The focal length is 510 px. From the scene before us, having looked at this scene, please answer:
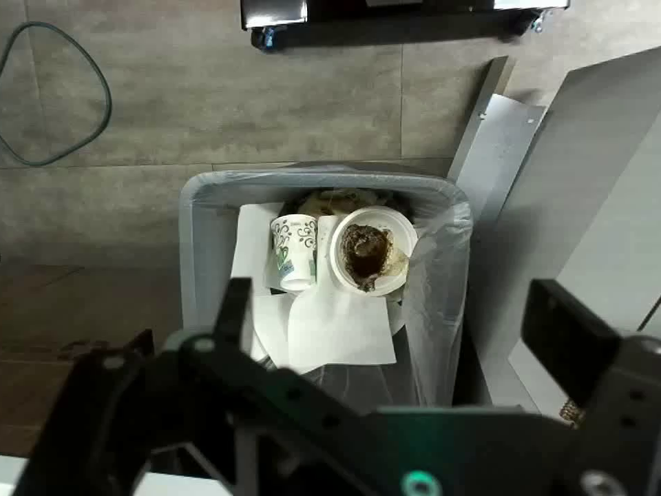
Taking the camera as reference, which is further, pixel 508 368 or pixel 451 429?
pixel 508 368

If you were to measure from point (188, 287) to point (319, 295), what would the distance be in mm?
269

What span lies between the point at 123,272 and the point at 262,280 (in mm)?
644

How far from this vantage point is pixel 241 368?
10.3 cm

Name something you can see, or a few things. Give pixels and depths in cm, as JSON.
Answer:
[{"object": "bin", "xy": [323, 178], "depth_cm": 77.8}]

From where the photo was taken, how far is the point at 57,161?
4.659 feet

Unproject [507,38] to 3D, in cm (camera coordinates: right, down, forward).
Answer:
(39.7, -47.2, 117.6)

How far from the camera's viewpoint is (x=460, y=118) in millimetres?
1235

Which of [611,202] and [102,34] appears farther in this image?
[102,34]

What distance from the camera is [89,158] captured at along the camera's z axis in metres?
1.40

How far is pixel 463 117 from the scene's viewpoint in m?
1.23

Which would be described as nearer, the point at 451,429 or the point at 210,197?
the point at 451,429

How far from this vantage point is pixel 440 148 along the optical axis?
1.26 m

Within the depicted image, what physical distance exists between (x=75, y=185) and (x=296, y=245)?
2.861 feet

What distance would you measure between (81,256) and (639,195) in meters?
1.43

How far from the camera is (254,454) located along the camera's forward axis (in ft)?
0.31

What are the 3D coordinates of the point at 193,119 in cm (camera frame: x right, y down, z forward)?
(-36.7, -34.4, 133.0)

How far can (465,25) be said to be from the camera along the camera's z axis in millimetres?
1181
